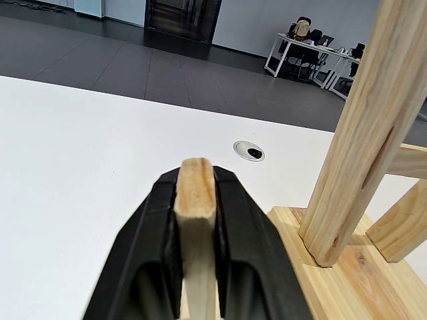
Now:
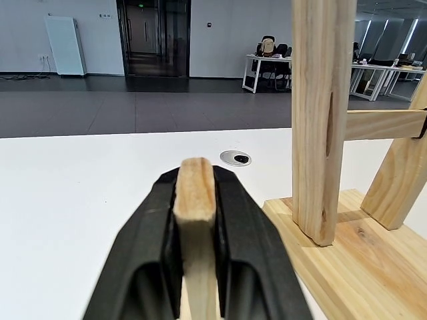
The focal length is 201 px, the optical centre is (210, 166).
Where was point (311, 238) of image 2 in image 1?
[314, 257]
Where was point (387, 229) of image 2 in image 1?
[386, 261]
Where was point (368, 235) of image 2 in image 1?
[367, 264]
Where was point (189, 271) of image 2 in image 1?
on the gripper
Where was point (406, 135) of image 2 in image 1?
out of view
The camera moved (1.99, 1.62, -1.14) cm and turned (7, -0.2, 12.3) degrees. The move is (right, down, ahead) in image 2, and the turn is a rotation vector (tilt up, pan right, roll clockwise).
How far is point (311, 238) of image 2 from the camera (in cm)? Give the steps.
In image 1: (314, 257)
Lens distortion: small
Corrected for the turn = (314, 257) rotated by (-7, 0.2, -12.3) degrees = (342, 262)
Parallax in x = 342 - 311 = 31 px
Pixels from centre = 342 - 210 = 132 px
Depth = (focal length * move right - pixels from centre * move ahead) / parallax = (201 * 1.99 - 132 * (-1.14)) / 31 = (399.99 - (-150.48)) / 31 = 550.47 / 31 = 17.8 cm
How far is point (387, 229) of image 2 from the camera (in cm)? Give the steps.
In image 1: (386, 261)
Lens distortion: small
Corrected for the turn = (386, 261) rotated by (-7, 0.2, -12.3) degrees = (417, 250)
Parallax in x = 417 - 387 = 30 px
Pixels from centre = 417 - 210 = 207 px
Depth = (focal length * move right - pixels from centre * move ahead) / parallax = (201 * 1.99 - 207 * (-1.14)) / 30 = (399.99 - (-235.98)) / 30 = 635.97 / 30 = 21.2 cm
